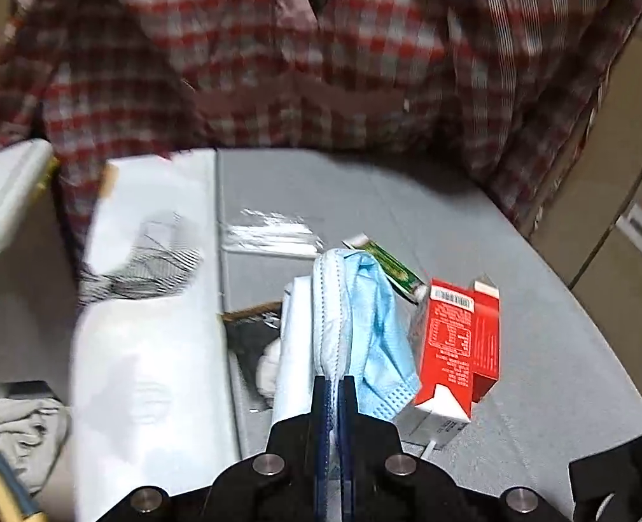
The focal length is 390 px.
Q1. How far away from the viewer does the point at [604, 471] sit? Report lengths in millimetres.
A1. About 141 millimetres from the camera.

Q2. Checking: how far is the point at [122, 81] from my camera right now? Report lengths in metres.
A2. Close to 0.461 metres.

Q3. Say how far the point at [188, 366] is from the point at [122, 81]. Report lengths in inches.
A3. Straight line: 16.9 inches.

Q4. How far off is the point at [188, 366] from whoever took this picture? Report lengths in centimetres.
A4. Around 26.0 centimetres.

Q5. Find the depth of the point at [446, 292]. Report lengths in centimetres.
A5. Around 29.1 centimetres.

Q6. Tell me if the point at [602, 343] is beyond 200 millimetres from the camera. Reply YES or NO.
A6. YES

